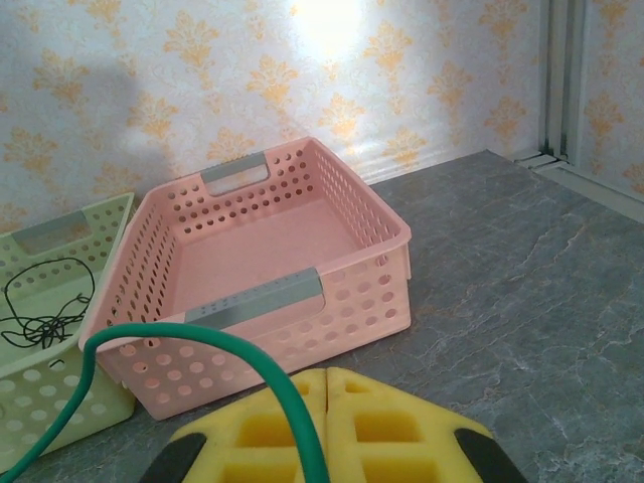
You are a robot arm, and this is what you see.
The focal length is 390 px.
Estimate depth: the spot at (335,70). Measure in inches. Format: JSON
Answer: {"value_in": 18.2}
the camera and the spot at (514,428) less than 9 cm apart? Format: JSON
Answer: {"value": false}
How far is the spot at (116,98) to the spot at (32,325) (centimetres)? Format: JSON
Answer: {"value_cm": 26.1}
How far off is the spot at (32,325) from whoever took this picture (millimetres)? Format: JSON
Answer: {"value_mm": 414}
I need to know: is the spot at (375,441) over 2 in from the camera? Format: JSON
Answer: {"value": true}
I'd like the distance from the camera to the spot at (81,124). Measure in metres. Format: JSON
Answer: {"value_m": 0.438}
